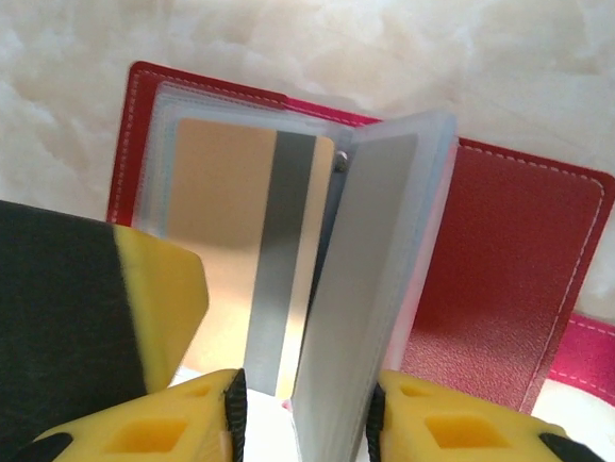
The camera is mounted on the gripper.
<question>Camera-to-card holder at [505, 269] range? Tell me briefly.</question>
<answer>About 128 millimetres.</answer>
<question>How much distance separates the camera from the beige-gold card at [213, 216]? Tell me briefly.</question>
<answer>Roughly 138 millimetres.</answer>
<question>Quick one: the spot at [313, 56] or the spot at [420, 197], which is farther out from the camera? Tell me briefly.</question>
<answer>The spot at [313, 56], I'd say.</answer>
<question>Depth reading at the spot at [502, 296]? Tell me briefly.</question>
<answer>Roughly 128 millimetres.</answer>
